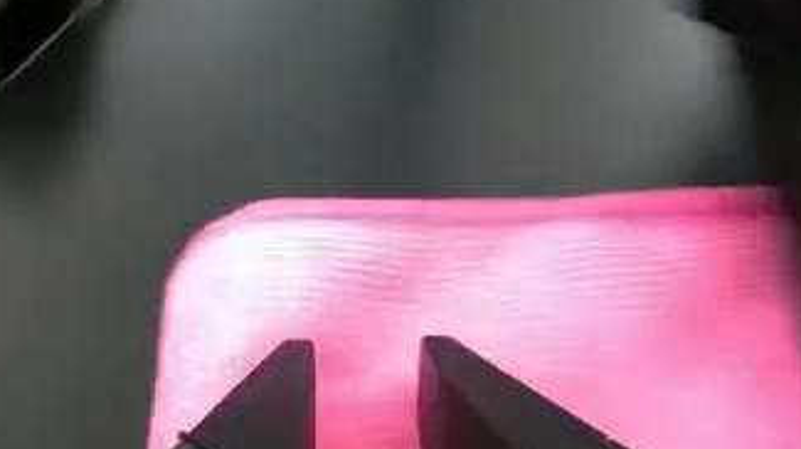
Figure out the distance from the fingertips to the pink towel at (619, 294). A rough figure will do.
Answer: 5 cm
